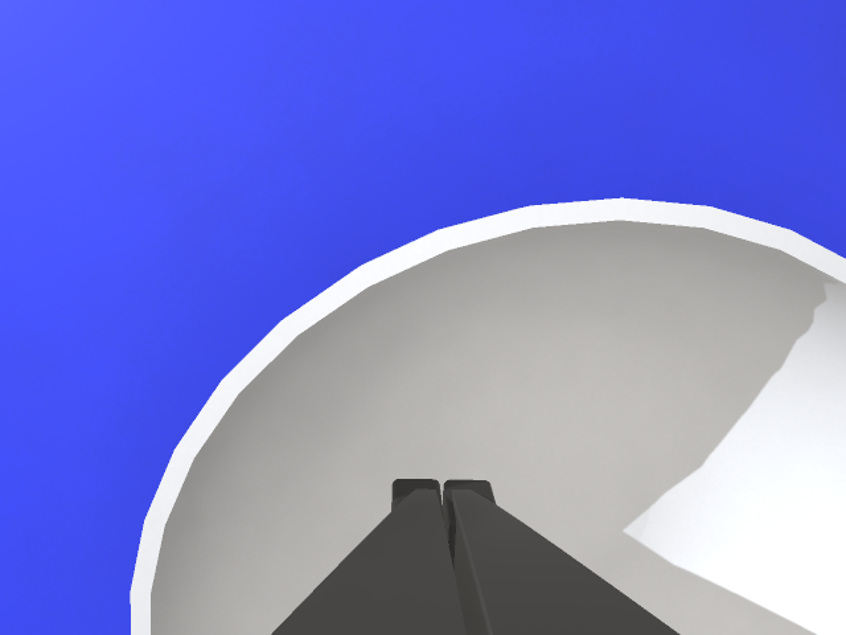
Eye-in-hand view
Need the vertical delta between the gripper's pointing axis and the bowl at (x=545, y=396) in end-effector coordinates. To bring the jaws onto the bowl vertically in the wrist view, the gripper should travel 17 millimeters up.
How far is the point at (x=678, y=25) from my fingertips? The distance separating the point at (x=678, y=25) from the fingertips is 104 millimeters.
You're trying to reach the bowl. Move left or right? To bring the tool in line with the bowl, nudge it right.
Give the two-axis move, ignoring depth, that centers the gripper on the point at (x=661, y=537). Aiming the tool tip at the point at (x=661, y=537) without moving forward requires 52 millimeters right and 18 millimeters down.
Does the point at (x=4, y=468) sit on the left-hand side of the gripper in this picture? Yes
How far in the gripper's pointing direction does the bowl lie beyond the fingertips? Along the tool axis, the bowl sits beyond the tool tip by 19 millimeters.
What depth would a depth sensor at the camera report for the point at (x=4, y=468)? The point at (x=4, y=468) lies at roughly 147 millimeters from the camera.
